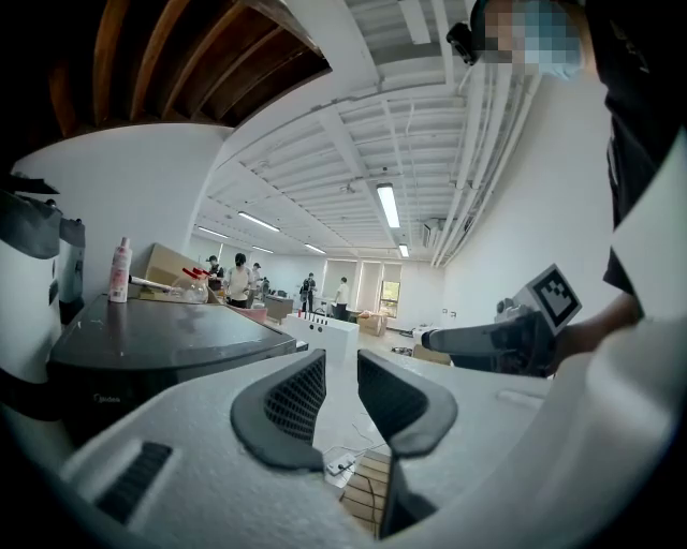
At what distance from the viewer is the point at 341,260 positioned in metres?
5.040

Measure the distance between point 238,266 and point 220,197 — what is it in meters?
2.054

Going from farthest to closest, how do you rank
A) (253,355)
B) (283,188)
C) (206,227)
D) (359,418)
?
(206,227) > (283,188) > (359,418) > (253,355)

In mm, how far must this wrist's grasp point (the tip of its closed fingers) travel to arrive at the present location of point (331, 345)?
3058

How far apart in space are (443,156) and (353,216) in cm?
214.9

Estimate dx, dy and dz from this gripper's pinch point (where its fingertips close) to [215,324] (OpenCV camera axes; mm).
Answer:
(-440, 123, 333)

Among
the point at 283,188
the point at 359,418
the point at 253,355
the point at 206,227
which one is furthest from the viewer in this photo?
the point at 206,227

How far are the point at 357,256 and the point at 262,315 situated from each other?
3.298 meters

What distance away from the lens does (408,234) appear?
12.362 ft

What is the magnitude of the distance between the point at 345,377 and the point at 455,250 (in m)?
3.625

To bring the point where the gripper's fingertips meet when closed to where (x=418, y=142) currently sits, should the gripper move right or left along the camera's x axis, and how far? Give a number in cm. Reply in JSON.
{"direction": "right", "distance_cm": 76.7}

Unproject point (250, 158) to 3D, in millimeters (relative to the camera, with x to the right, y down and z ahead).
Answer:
(-1351, -1634, 1857)

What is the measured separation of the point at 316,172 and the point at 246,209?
250.3 centimetres

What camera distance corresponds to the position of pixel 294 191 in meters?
2.722

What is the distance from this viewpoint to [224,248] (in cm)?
481.8

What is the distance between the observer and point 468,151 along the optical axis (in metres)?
1.007

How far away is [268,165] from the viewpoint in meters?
2.039

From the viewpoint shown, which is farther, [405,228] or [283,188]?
[405,228]

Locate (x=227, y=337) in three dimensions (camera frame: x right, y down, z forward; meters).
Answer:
(-0.329, 0.184, 0.377)

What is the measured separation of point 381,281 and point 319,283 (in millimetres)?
1869

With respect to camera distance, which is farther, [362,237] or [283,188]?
[362,237]

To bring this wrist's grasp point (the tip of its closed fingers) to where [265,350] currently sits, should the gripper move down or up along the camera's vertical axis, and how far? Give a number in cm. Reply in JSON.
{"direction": "down", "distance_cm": 15.2}

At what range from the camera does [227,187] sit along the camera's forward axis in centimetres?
258.3

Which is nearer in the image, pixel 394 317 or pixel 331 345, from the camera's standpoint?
pixel 331 345

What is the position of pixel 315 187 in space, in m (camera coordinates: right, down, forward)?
(-0.500, -1.423, 2.524)

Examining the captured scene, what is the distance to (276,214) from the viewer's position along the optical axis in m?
3.758

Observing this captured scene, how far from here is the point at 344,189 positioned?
1968 millimetres
